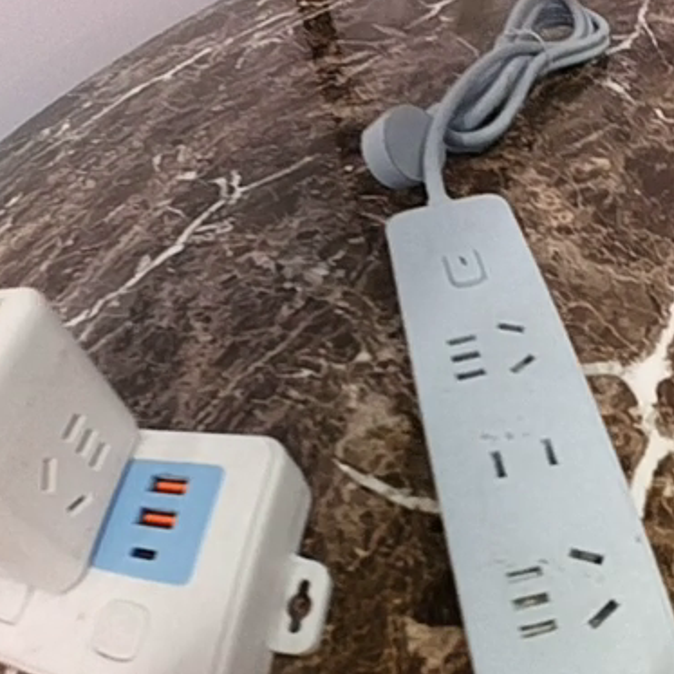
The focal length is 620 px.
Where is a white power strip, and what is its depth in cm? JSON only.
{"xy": [573, 635], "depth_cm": 12.0}
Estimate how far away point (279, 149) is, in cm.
31.4
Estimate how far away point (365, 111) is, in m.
0.33
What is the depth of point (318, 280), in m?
0.24
